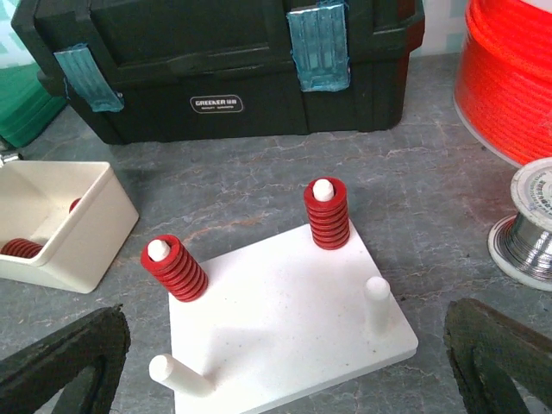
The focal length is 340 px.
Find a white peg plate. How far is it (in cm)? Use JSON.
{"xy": [293, 320], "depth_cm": 23.0}
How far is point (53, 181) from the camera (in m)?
0.343
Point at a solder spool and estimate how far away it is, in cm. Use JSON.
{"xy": [530, 234], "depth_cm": 20.7}
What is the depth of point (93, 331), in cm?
8.0
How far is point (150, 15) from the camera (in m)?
0.291
